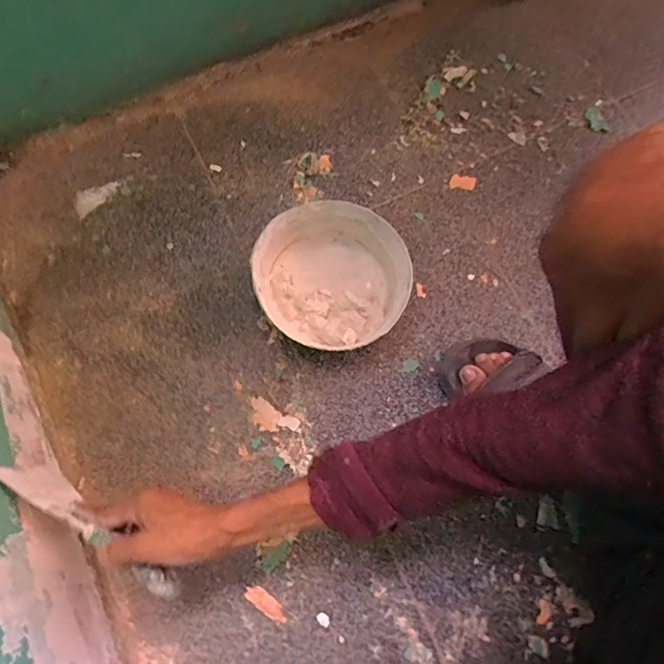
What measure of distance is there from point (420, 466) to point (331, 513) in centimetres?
8.8

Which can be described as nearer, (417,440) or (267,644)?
(417,440)

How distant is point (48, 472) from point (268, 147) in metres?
0.503

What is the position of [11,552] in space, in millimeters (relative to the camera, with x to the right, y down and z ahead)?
(-279, 192, 411)

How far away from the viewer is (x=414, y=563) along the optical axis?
1.868 feet

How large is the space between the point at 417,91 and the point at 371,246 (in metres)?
0.273

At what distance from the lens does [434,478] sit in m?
0.380

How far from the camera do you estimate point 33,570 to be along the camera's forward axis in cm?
42.9

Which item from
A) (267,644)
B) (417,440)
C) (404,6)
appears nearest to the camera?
(417,440)

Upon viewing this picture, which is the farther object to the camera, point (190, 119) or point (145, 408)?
point (190, 119)

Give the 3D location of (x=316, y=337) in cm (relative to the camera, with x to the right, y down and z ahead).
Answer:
(-2.0, 0.7, 60.5)

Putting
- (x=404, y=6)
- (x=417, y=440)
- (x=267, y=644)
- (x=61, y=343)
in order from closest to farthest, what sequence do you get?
(x=417, y=440), (x=267, y=644), (x=61, y=343), (x=404, y=6)

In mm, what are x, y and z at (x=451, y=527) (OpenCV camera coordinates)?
(141, 231, 581)

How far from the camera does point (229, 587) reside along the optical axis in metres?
0.544

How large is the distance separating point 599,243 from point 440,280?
1.291 ft

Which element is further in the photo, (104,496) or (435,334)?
(435,334)

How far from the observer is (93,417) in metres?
0.576

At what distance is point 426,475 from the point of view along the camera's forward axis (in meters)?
0.381

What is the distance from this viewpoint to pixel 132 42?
2.176 feet

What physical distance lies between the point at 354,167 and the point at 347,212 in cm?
11.8

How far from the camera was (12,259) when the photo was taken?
2.017ft

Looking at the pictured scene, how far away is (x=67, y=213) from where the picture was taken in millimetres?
638

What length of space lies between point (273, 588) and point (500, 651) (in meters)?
0.263
